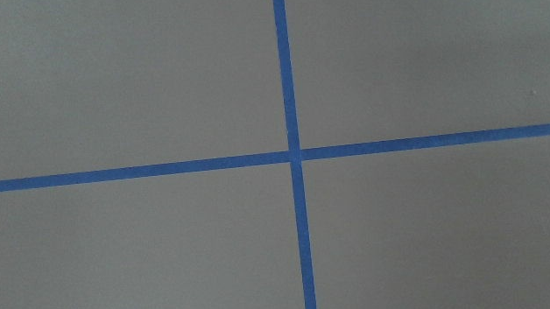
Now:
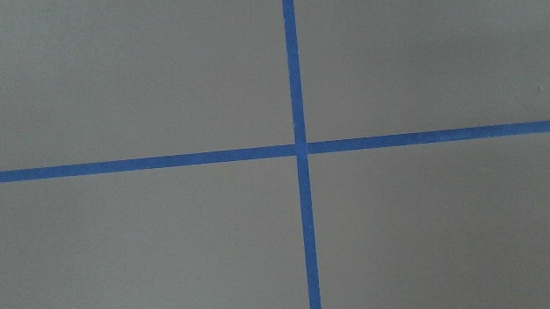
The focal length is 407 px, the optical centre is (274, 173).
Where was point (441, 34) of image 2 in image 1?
[434, 39]
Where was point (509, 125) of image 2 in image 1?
[502, 129]
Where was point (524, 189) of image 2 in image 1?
[518, 193]
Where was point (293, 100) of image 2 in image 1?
[287, 106]
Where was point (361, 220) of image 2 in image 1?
[355, 225]
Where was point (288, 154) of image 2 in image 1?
[282, 161]
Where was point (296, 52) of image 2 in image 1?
[289, 58]
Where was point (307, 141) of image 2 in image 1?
[301, 147]
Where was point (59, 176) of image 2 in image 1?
[53, 185]
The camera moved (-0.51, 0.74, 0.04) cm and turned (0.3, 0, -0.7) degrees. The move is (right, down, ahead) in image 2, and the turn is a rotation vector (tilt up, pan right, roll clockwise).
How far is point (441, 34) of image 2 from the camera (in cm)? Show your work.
In image 1: (434, 39)
Lens distortion: small
Corrected for the turn = (434, 39) rotated by (-0.3, 0, 0.7) degrees = (435, 43)
Shift in y = 43 - 34 = 9 px, too small to triangulate
Depth ~ 34.5 cm
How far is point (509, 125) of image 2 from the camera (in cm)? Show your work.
In image 1: (502, 129)
Lens distortion: small
Corrected for the turn = (502, 129) rotated by (-0.3, 0, 0.7) degrees = (502, 134)
Shift in y = 134 - 125 = 9 px, too small to triangulate
Depth ~ 34.4 cm
